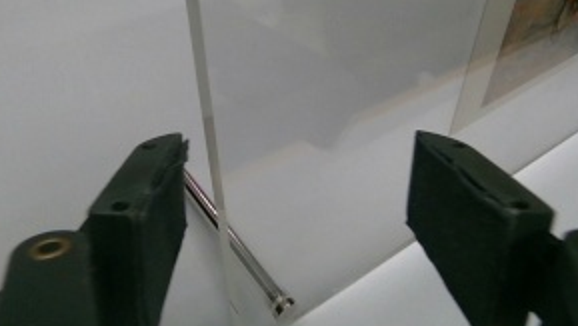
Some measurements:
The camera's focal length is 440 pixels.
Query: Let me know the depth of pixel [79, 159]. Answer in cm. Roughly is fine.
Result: 16
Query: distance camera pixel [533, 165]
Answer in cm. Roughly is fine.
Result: 20
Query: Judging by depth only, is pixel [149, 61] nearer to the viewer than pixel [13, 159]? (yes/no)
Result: no
